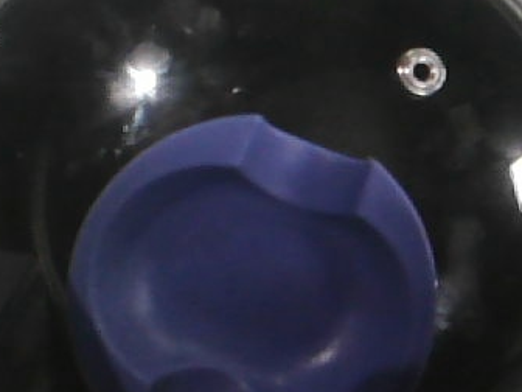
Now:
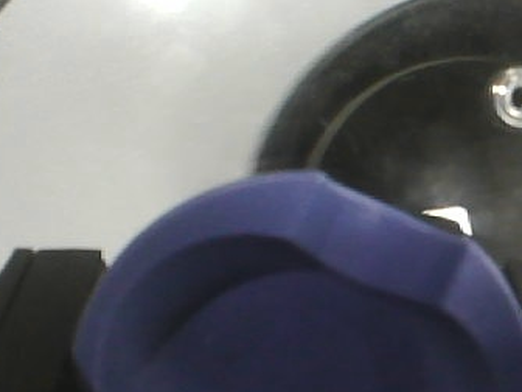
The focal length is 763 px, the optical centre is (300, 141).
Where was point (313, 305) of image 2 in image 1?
moved
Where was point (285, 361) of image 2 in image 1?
moved
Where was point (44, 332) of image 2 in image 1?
on the gripper
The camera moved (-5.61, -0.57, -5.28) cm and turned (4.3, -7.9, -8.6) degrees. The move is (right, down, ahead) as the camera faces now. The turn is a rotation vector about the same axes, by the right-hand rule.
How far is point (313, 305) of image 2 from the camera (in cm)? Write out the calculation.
Same point in image 1: it moved, so can't triangulate
Estimated depth ~ 8.6 cm
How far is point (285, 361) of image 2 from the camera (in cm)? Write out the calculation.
Same point in image 1: it moved, so can't triangulate
Estimated depth ~ 8.8 cm
